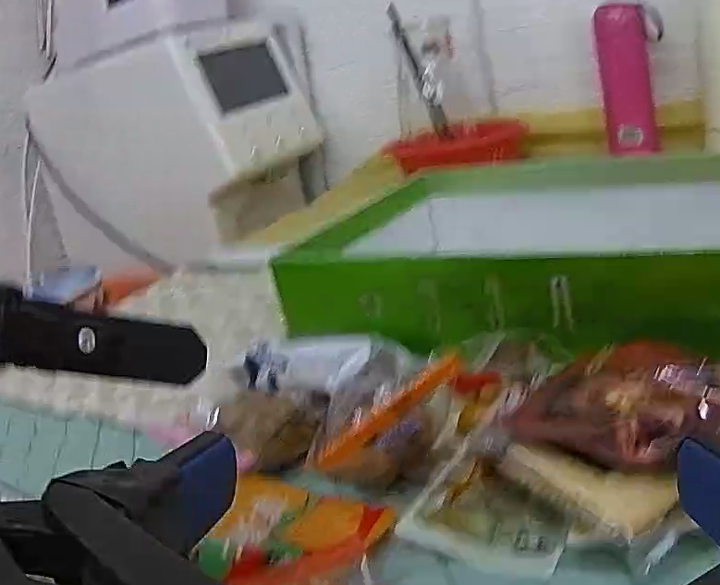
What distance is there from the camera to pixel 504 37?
85.3 cm

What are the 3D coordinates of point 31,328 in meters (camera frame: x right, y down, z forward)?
(-0.084, 0.010, 0.162)

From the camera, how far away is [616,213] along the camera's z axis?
1.619ft

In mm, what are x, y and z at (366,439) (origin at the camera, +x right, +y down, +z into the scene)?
(2, 55, 257)

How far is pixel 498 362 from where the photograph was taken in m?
0.303

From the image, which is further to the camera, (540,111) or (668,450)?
(540,111)

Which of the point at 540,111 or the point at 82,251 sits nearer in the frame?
the point at 540,111

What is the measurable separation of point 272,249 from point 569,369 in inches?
19.29

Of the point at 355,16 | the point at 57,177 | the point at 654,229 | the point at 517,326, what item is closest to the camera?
the point at 517,326

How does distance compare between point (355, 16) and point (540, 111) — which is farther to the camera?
point (355, 16)

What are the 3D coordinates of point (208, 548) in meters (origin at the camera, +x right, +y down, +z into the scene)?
(-0.057, 0.093, 0.237)

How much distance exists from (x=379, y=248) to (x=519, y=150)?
1.471 ft

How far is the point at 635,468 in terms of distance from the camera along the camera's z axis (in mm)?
209

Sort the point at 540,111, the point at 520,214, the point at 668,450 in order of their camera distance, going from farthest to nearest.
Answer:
the point at 540,111
the point at 520,214
the point at 668,450

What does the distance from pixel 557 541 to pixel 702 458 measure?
134 mm

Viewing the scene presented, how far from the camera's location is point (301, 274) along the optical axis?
402mm

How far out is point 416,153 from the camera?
0.780 metres

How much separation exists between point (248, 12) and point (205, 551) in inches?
38.42

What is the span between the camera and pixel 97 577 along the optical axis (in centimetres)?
7.3

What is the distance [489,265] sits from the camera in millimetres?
337

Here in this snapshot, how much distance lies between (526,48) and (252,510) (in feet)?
2.472

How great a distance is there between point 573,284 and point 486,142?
1.531ft

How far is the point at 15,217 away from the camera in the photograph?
1.136 m
